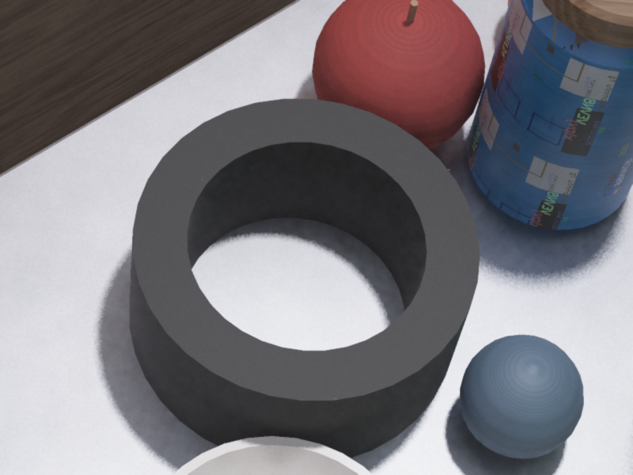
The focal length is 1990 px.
**What's the camera's distance to the ball @ (521, 396)?**
61.8 centimetres

**Between point (572, 345) and the ball @ (521, 396), how far is it?**
6.0 centimetres

**How far apart, point to point, are point (166, 435) and point (581, 413)?**
13.3 centimetres

**distance camera point (200, 388)**
61.4 centimetres

